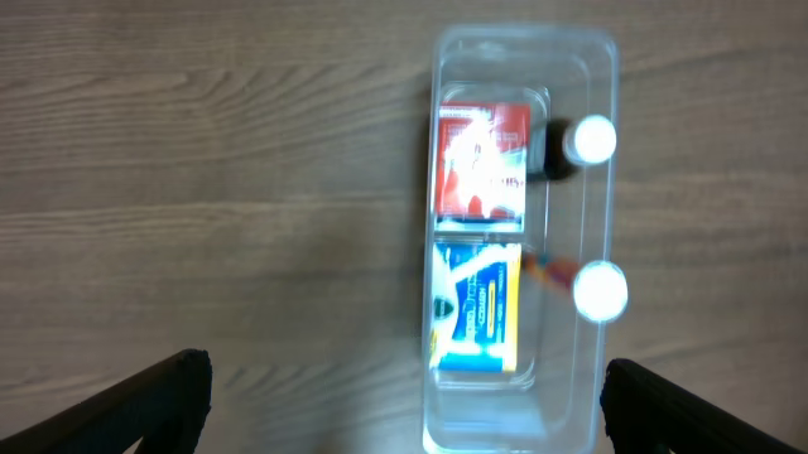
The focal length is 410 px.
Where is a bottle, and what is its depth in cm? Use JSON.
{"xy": [571, 145], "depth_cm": 28.2}
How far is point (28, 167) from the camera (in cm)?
38.3
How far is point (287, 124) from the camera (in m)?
0.38
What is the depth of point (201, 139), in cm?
38.4
